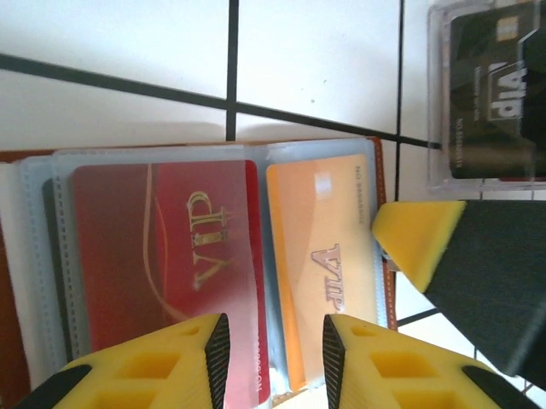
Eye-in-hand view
Q: If one sentence says the red credit card at (163,273) is not left of centre and another says the red credit card at (163,273) is not right of centre, which sentence is wrong, the first or the second?
A: The first
Q: If a robot misplaced the red credit card at (163,273) onto the tan credit card at (325,273)'s location, which direction in the image fixes it, right or left?
A: Left
